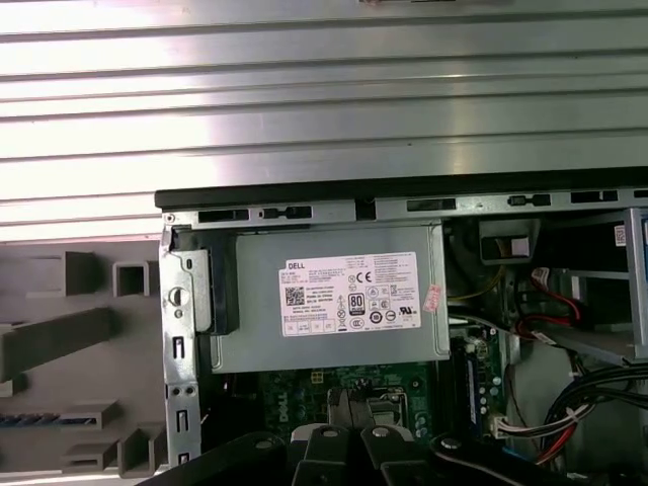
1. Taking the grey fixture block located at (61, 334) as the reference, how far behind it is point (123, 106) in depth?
about 3.4 inches
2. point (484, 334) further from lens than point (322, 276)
yep
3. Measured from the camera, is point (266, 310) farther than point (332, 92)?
nope
